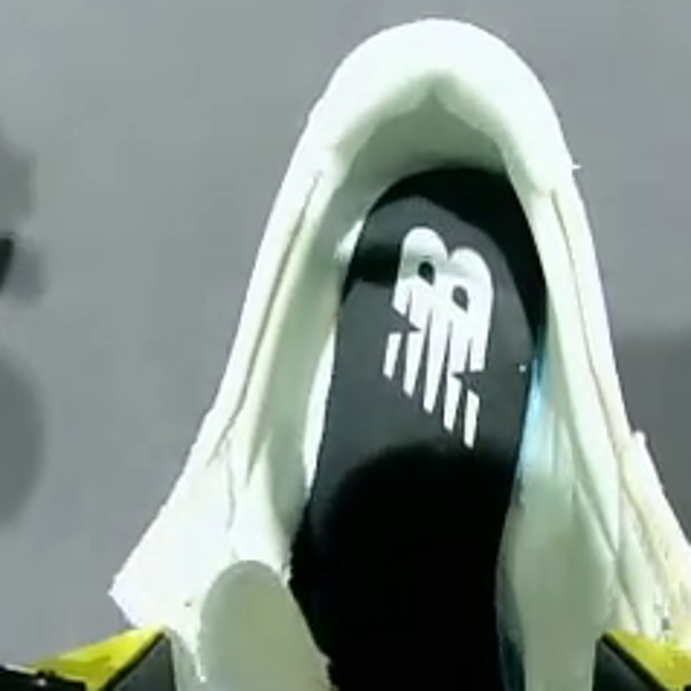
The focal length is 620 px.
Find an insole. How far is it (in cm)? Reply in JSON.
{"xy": [396, 544], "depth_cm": 17.3}
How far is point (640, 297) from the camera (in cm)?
21.8
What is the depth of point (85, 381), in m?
0.212
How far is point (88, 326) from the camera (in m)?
0.213
